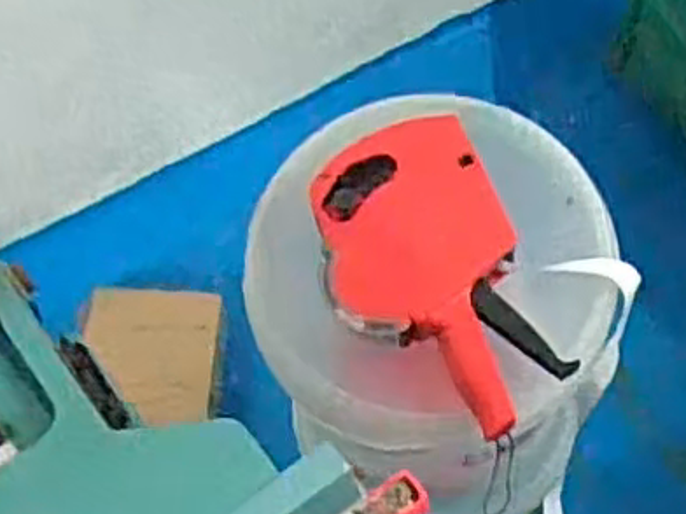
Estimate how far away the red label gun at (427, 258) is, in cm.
73.1
